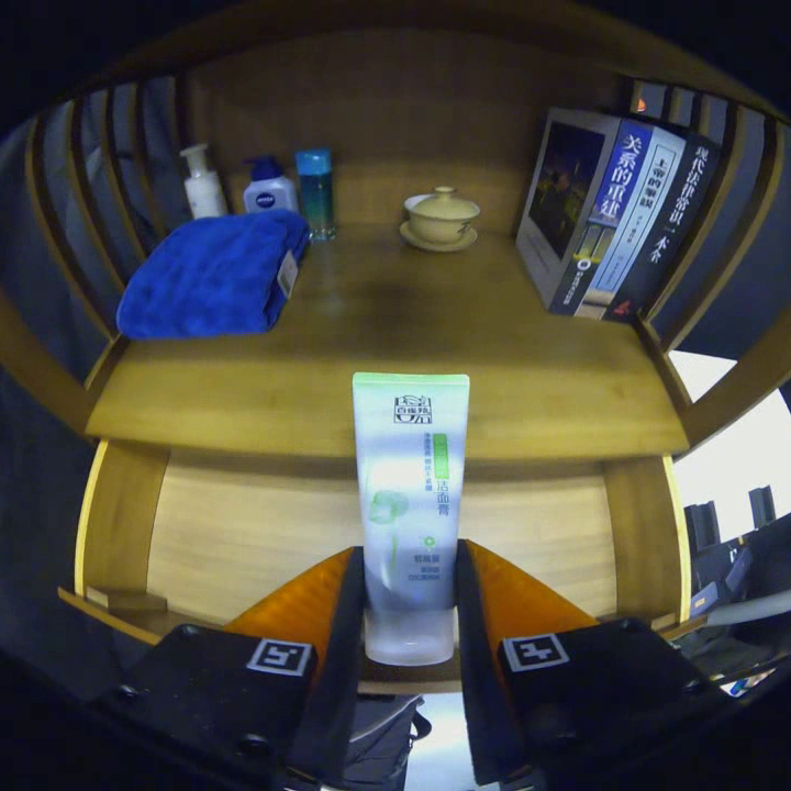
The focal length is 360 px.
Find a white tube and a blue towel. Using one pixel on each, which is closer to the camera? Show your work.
White tube: pixel (412, 408), depth ≈ 12.9 cm
Blue towel: pixel (202, 289), depth ≈ 28.9 cm
Comparison: 12.9 < 28.9
Answer: white tube
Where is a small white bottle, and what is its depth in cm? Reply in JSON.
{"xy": [202, 185], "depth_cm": 32.3}
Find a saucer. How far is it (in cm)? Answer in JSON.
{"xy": [470, 234], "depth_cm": 41.5}
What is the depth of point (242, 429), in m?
0.276
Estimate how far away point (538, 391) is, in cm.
30.8
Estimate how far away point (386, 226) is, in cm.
46.6
